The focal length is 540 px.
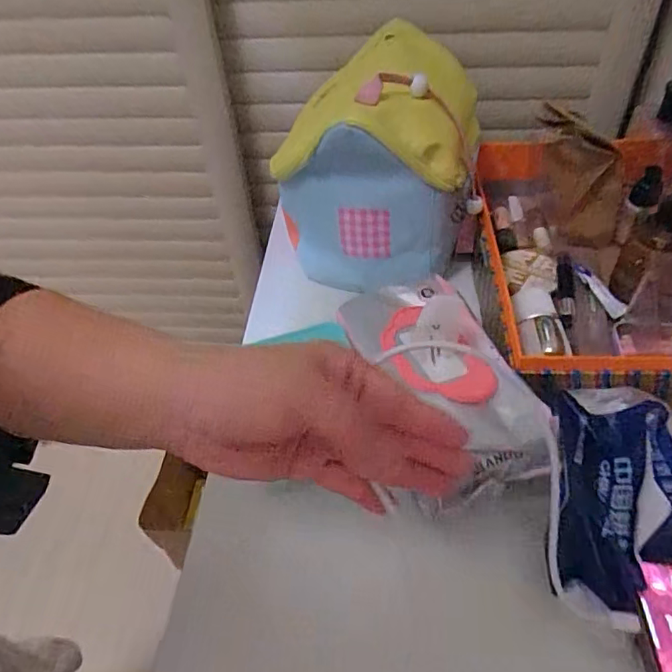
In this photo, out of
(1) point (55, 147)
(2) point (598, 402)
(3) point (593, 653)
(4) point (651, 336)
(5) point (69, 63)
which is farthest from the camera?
(1) point (55, 147)

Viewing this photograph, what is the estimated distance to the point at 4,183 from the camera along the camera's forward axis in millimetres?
886

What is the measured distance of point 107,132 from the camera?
0.80m

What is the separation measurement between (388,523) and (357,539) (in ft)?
0.08

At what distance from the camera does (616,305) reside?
0.50 metres

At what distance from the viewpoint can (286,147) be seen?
815 millimetres

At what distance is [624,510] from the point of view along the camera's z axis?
13.75 inches

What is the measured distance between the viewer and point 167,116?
74.5cm

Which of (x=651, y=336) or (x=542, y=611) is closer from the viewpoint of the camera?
(x=542, y=611)

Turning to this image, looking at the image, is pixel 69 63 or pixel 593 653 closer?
pixel 593 653

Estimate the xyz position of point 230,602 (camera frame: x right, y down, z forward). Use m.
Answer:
(-0.067, 0.171, 0.349)

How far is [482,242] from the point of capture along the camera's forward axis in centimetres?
52.2

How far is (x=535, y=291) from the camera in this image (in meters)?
0.54

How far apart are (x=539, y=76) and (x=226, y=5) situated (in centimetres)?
41.9

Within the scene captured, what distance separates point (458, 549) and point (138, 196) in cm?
74.4

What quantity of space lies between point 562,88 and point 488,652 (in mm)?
724

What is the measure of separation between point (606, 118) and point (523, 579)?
0.77 meters

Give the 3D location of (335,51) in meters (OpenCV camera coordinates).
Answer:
(-0.001, -0.372, 0.695)

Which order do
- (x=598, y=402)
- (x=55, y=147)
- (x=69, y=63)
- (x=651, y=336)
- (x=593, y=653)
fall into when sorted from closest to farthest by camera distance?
(x=593, y=653) < (x=598, y=402) < (x=651, y=336) < (x=69, y=63) < (x=55, y=147)

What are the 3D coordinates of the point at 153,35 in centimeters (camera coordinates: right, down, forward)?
(-22.9, -37.7, 67.3)

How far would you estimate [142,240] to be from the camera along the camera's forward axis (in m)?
0.92

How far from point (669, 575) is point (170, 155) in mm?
763

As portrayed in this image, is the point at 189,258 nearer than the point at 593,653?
No
